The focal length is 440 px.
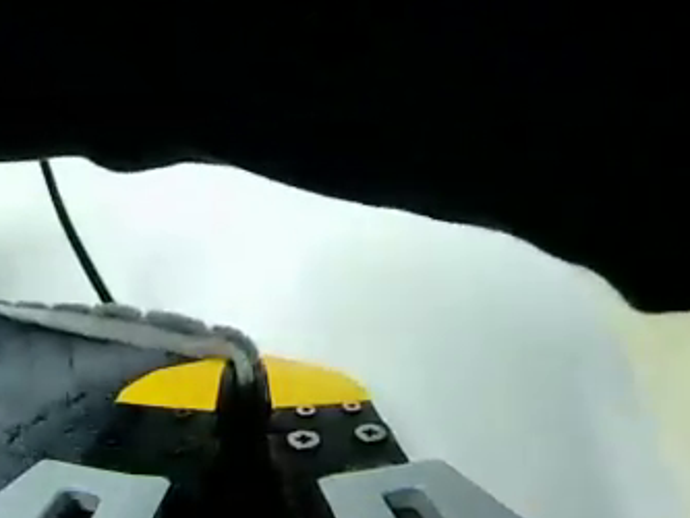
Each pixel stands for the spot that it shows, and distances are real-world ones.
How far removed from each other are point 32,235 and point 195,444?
0.187 m

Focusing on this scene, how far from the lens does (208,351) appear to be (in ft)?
0.421

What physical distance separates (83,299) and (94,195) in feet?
0.331

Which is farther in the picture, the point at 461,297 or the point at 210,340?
the point at 461,297

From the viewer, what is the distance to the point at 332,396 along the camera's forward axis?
9.9 centimetres

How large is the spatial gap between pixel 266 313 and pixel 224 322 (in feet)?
0.051

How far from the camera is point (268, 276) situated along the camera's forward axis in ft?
0.586

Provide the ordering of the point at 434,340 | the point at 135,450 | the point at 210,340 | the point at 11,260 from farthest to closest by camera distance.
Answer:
1. the point at 11,260
2. the point at 434,340
3. the point at 210,340
4. the point at 135,450

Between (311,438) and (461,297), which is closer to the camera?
(311,438)

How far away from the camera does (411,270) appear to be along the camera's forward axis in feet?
0.596

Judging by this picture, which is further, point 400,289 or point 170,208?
point 170,208

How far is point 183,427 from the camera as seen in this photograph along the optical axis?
0.082m

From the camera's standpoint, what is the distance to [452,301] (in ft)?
0.545

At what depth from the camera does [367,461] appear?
7.9 cm

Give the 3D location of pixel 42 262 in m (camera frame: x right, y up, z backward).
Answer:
(-0.143, -0.008, -0.177)

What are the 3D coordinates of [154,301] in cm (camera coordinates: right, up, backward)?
(-7.4, -1.9, -16.3)

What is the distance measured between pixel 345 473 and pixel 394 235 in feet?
0.450

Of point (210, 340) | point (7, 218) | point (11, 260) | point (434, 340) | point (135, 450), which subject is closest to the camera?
point (135, 450)

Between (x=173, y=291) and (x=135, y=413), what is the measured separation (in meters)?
0.092

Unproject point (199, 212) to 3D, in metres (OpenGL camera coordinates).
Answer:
(-0.074, 0.023, -0.217)

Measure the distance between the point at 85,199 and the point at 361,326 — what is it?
0.181m

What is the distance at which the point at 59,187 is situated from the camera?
0.239 metres

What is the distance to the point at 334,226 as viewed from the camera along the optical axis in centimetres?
20.8
